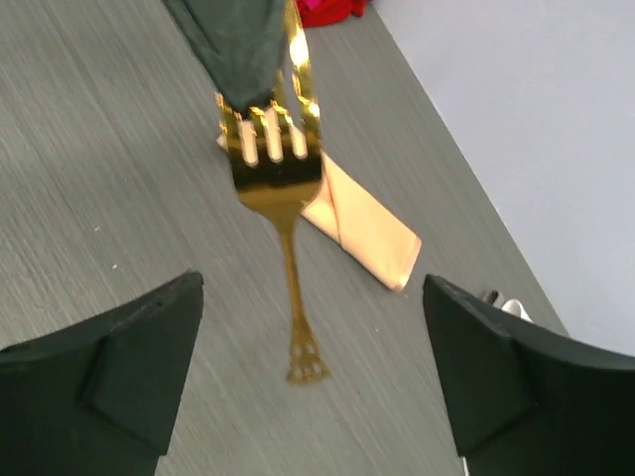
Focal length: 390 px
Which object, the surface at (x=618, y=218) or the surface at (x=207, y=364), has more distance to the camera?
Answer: In this photo, of the surface at (x=618, y=218) and the surface at (x=207, y=364), the more distant one is the surface at (x=618, y=218).
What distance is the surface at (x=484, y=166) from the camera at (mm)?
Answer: The image puts the surface at (x=484, y=166) at a depth of 606 mm.
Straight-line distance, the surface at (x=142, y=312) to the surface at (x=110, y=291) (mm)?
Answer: Measured point to point, the surface at (x=142, y=312) and the surface at (x=110, y=291) are 237 mm apart.
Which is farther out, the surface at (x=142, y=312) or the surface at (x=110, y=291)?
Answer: Ranking the surface at (x=142, y=312) and the surface at (x=110, y=291) by depth, the farther comes out as the surface at (x=110, y=291).
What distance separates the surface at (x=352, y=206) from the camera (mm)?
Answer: The image puts the surface at (x=352, y=206) at a depth of 436 mm.
